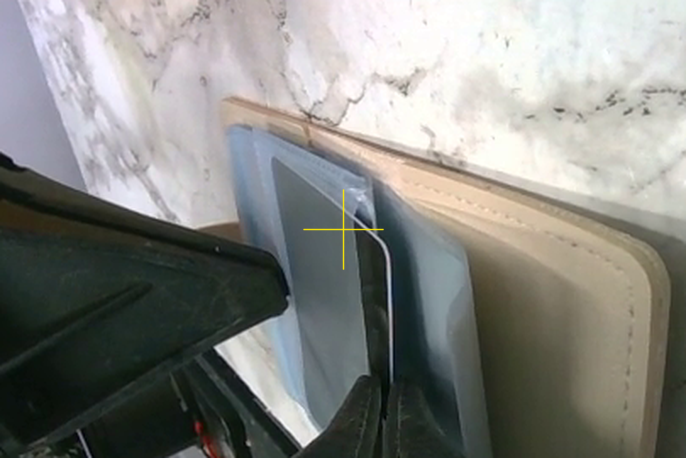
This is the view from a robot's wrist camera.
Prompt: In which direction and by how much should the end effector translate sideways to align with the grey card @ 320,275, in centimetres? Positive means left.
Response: 1.8

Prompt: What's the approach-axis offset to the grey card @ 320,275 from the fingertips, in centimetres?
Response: 3.1

